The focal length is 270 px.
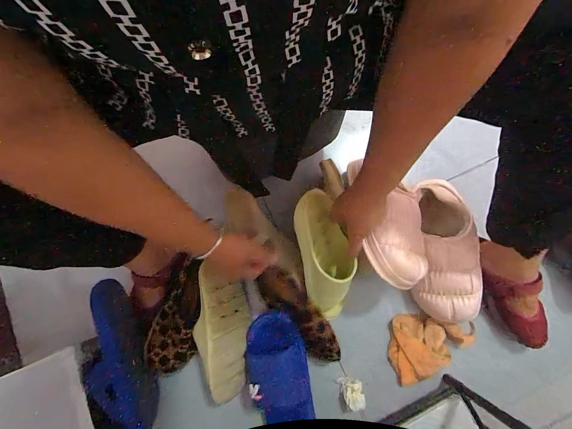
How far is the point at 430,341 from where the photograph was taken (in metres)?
0.524

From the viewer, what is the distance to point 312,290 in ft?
1.532

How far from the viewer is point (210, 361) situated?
1.510 ft

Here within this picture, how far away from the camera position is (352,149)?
0.666 m

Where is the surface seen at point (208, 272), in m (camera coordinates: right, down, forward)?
(-0.143, 0.107, 0.499)

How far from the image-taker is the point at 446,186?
522mm

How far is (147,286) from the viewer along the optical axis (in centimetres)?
50.4

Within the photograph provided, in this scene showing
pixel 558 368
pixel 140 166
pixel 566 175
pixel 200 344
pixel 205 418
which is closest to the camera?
pixel 140 166

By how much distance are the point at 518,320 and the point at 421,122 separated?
0.507 meters

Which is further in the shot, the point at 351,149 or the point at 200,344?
the point at 351,149

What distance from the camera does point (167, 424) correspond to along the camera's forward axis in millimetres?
490

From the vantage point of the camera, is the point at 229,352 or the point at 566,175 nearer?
the point at 566,175

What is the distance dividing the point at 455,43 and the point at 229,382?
558 mm

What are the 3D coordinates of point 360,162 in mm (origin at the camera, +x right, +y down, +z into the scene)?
(148, -102, 537)

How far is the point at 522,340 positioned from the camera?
1.732 feet

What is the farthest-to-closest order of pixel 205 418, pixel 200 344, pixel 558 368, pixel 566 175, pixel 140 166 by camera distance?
pixel 558 368, pixel 205 418, pixel 200 344, pixel 566 175, pixel 140 166

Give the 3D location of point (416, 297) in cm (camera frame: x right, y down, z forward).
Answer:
(26.4, 16.9, 55.0)

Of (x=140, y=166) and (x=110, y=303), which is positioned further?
(x=110, y=303)

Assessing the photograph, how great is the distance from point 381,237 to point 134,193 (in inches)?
13.84

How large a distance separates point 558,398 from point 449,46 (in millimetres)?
849

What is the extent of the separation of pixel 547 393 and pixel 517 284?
36.2cm

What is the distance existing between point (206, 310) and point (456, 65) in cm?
47.9

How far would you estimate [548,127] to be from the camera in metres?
0.362
